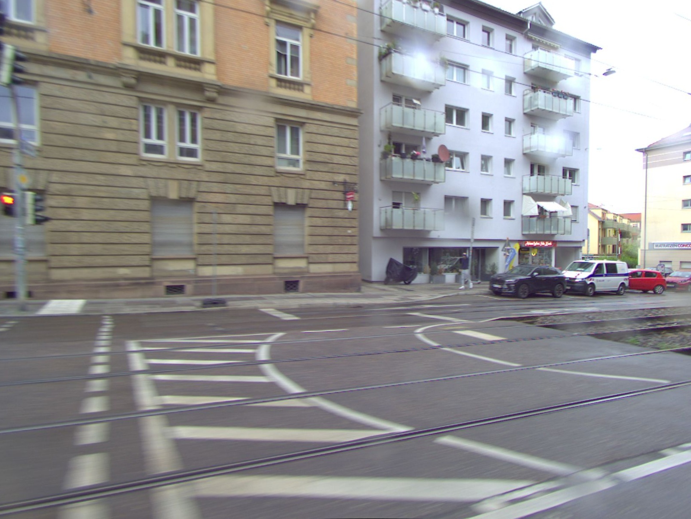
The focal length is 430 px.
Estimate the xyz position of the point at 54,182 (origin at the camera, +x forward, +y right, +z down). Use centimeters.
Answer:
(1456, -944, -241)

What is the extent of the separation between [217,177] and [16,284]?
709 centimetres

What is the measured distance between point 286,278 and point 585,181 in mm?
26474

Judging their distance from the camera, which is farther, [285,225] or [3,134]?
[285,225]

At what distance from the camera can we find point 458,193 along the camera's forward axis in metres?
27.2

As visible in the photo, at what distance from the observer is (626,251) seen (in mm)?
65048

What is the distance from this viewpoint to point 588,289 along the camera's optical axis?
22887 millimetres

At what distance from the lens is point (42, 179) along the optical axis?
14396mm

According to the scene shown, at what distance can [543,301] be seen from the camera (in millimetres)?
16276

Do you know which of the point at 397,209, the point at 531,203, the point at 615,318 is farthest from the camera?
the point at 531,203

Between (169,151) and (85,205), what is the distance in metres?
3.28

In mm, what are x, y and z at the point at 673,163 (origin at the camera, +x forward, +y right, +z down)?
(48666, 39543, -11157)

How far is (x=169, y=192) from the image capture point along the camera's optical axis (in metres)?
16.0

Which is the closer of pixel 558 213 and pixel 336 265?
pixel 336 265

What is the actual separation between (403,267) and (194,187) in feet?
39.4

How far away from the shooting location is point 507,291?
2099 cm

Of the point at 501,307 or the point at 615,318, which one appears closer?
the point at 615,318

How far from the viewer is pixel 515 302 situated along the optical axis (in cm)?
1555

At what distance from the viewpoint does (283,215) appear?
59.9ft

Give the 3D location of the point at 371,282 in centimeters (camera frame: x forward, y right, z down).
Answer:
(2282, 141, 119)

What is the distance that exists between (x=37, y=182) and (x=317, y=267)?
1000 cm

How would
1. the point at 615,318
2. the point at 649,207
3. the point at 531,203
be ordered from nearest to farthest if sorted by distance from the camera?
the point at 615,318
the point at 531,203
the point at 649,207

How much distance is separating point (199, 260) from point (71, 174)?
15.8 ft
